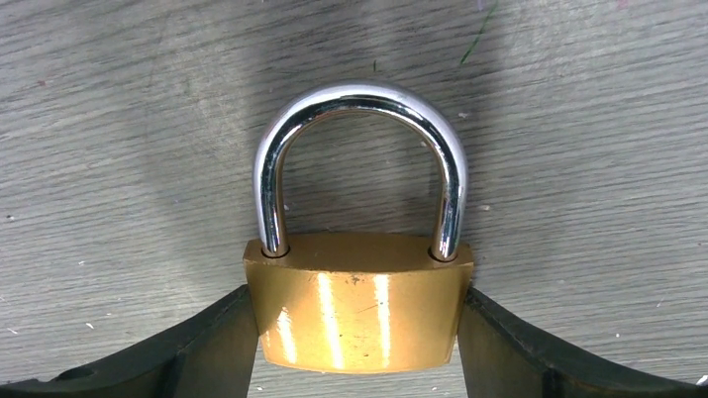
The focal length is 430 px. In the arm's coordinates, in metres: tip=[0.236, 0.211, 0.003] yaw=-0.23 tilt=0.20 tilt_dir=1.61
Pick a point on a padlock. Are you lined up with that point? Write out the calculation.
Padlock: pixel (356, 292)
Spot straight below the gripper: (356, 294)
Error right in the picture ≈ 0.001 m
Error up in the picture ≈ 0.022 m
Picture right, in the arm's axes = (cos(yaw), sin(yaw)) = (cos(-0.23), sin(-0.23)) = (0.974, -0.228)
Picture up, in the arm's axes = (-sin(yaw), cos(yaw)) = (0.228, 0.974)
Move = error right × picture right + error up × picture up = 0.001 × (0.974, -0.228) + 0.022 × (0.228, 0.974) = (0.006, 0.021) m
Goal = tip + move = (0.236, 0.211) + (0.006, 0.021) = (0.242, 0.232) m
Length of the move = √(0.006² + 0.021²) = 0.022 m
Lined up (within 0.02 m)? 0.022 ≥ 0.02, so no
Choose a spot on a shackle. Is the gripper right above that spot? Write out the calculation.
Shackle: pixel (371, 98)
Spot straight below the gripper: (356, 294)
Error right in the picture ≈ 0.005 m
Error up in the picture ≈ 0.072 m
Picture right, in the arm's axes = (cos(yaw), sin(yaw)) = (cos(-0.23), sin(-0.23)) = (0.974, -0.228)
Picture up, in the arm's axes = (-sin(yaw), cos(yaw)) = (0.228, 0.974)
Move = error right × picture right + error up × picture up = 0.005 × (0.974, -0.228) + 0.072 × (0.228, 0.974) = (0.021, 0.069) m
Goal = tip + move = (0.236, 0.211) + (0.021, 0.069) = (0.257, 0.280) m
Length of the move = √(0.021² + 0.069²) = 0.072 m
Lined up (within 0.02 m)? 0.072 ≥ 0.02, so no
